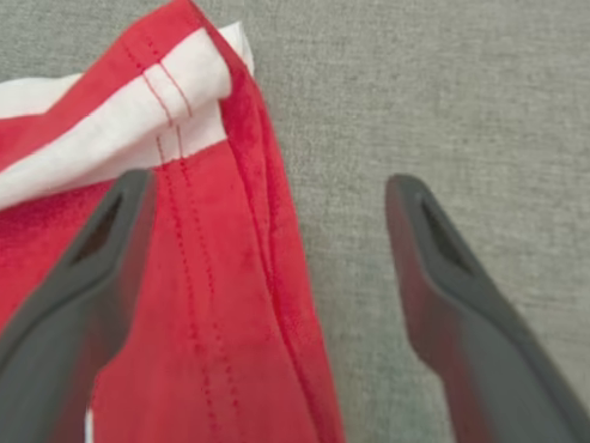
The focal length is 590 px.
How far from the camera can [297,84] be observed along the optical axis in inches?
6.59

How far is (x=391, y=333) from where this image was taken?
0.14 metres

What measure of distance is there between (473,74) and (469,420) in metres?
0.12

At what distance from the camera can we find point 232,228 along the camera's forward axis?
142mm

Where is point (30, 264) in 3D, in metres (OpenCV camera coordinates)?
(-0.064, 0.010, 0.141)

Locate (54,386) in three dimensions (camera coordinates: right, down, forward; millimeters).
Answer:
(-28, 19, 68)

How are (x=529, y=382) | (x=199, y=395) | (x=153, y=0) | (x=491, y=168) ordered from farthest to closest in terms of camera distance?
1. (x=153, y=0)
2. (x=491, y=168)
3. (x=199, y=395)
4. (x=529, y=382)

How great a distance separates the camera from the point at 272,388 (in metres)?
0.13

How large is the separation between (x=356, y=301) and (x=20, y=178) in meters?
0.08

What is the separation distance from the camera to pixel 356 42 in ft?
0.57

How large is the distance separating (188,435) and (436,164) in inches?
3.51

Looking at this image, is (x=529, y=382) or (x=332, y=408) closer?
(x=529, y=382)

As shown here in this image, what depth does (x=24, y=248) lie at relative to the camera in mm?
143

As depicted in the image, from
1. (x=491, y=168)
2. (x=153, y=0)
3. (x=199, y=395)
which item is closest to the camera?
(x=199, y=395)

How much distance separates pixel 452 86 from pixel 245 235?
7.5 cm

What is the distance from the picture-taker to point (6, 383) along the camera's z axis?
0.219ft

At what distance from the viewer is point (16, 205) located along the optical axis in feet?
0.48

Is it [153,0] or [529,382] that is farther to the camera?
[153,0]

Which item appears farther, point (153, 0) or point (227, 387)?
point (153, 0)

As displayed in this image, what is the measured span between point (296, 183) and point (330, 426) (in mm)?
59

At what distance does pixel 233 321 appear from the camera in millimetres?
133

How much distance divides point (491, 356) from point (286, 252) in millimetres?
75

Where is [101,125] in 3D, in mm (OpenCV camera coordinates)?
(-46, -23, 135)
